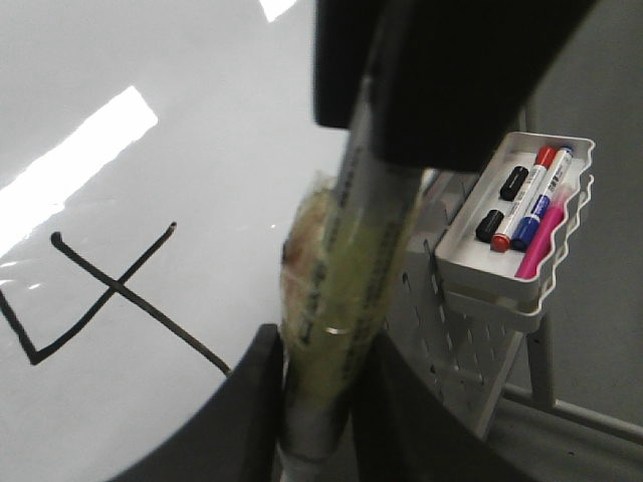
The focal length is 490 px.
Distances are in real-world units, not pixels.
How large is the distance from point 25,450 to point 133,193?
106mm

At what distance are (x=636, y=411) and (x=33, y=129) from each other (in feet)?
4.02

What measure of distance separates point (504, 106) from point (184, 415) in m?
0.17

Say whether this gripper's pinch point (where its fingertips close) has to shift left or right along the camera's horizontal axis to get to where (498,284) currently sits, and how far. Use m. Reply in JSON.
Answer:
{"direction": "right", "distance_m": 0.144}

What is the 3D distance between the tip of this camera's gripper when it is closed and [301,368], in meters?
0.02

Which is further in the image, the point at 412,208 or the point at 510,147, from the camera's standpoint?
the point at 510,147

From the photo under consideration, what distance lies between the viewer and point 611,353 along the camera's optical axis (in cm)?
115.2

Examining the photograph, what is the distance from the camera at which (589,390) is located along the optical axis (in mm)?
1105

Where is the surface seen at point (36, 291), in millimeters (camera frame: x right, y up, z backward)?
(-110, -27, -193)

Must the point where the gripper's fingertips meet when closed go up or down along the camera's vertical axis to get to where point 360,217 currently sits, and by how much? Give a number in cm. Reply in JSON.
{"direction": "up", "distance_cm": 3.4}

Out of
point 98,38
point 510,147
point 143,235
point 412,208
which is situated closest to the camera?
point 412,208

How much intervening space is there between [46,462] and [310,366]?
0.436ft

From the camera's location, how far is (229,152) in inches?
9.80

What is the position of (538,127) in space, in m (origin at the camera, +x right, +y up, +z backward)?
(0.243, 0.106, -0.561)

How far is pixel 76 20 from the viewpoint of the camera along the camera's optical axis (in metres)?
0.25

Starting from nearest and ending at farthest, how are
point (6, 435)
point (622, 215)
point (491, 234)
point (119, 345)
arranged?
1. point (6, 435)
2. point (119, 345)
3. point (491, 234)
4. point (622, 215)

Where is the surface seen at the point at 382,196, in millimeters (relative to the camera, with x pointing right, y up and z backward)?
(9, 4, -78)

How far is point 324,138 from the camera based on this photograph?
274mm

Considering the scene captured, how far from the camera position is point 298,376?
3.84 inches

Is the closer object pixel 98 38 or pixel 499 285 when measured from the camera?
pixel 98 38

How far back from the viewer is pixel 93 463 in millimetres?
177

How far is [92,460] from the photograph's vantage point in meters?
0.18

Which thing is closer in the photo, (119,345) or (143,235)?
(119,345)

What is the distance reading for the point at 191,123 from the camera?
24.9 centimetres

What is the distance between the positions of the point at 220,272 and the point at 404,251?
0.15 metres

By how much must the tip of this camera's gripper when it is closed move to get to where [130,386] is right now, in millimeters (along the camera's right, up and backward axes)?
(-73, -30, -75)

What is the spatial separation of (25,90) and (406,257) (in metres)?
0.28
